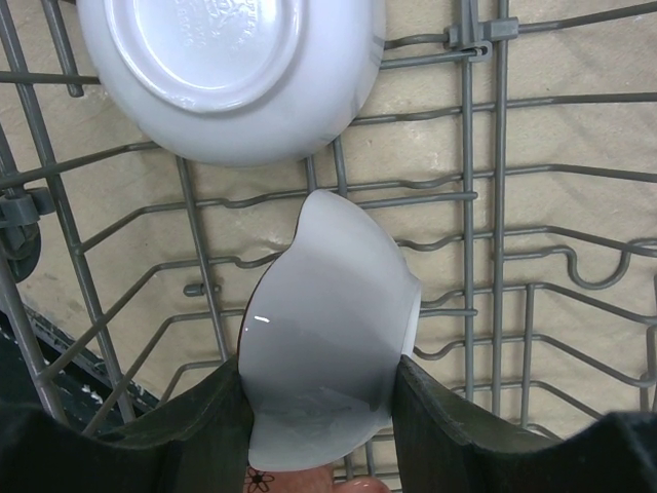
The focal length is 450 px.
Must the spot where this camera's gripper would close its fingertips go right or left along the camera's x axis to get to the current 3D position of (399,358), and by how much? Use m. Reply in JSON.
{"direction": "right", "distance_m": 0.023}

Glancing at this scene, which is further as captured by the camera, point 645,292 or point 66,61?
point 645,292

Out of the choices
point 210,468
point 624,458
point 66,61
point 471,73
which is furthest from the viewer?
point 471,73

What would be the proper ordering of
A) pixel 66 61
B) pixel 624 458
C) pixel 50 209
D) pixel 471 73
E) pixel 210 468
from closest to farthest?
pixel 624 458, pixel 210 468, pixel 50 209, pixel 66 61, pixel 471 73

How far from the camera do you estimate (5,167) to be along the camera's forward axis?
0.128 metres

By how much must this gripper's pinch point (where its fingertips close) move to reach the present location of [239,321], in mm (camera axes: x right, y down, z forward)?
(-45, 2, 87)

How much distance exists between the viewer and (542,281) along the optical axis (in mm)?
220

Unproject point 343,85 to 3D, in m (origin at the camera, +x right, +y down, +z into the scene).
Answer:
(0.005, -0.053, 0.148)

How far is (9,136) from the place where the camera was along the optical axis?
204mm

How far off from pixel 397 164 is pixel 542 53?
0.074 meters

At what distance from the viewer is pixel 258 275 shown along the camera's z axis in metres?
0.223

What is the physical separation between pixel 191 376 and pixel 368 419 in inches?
5.86

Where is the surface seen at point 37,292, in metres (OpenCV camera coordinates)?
(-0.153, 0.024, 0.232)

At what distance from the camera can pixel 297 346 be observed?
0.390ft

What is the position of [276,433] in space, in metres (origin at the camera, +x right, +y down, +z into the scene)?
(-0.014, 0.052, 0.122)

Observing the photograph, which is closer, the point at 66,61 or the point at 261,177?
the point at 66,61

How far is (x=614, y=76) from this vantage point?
187mm

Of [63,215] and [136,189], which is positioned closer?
[63,215]

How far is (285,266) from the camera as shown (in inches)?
4.95

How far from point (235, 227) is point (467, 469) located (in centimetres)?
16.8

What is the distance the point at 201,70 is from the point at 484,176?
0.129m

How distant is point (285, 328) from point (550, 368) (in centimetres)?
18.1

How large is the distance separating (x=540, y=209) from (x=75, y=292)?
23.6 centimetres

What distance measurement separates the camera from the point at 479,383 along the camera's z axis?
0.240 meters

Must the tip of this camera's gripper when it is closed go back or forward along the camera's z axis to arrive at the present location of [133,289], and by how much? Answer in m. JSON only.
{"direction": "forward", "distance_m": 0.046}

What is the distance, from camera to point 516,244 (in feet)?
0.700

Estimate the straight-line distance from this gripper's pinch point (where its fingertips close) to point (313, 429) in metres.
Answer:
0.026
